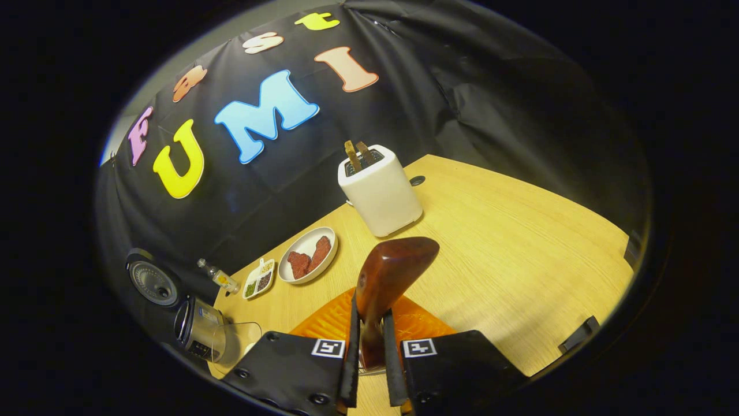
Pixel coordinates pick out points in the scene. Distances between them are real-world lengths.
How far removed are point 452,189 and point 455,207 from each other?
0.074 meters

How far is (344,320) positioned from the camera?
9.2 centimetres

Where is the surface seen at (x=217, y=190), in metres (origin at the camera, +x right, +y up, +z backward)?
(-0.608, 0.093, -0.541)

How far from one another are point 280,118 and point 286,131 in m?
0.064

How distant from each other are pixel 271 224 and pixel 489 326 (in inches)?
29.77

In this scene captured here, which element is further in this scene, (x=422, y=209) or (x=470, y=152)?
(x=470, y=152)

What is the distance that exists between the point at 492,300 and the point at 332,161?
64.7 cm

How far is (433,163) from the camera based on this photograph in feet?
1.867

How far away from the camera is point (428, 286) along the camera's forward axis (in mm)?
238

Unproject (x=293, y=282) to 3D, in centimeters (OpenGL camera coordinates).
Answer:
(-18.0, -18.5, -37.0)

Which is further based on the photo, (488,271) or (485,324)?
(488,271)

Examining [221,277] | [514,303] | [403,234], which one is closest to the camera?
[514,303]

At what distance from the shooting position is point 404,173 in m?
0.324

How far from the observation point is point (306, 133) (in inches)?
22.71

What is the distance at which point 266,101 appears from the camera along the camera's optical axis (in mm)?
481

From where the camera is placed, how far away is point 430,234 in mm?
327

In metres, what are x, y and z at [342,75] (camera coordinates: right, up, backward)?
(-0.111, 0.578, -0.509)

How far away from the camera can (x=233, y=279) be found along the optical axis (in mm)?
509

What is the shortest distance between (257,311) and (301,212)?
1.466 ft

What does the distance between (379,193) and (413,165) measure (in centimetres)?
37.6

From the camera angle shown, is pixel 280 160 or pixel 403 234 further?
pixel 280 160

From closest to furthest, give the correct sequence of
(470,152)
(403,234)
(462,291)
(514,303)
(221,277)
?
1. (514,303)
2. (462,291)
3. (403,234)
4. (221,277)
5. (470,152)

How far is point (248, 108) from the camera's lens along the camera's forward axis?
0.468m
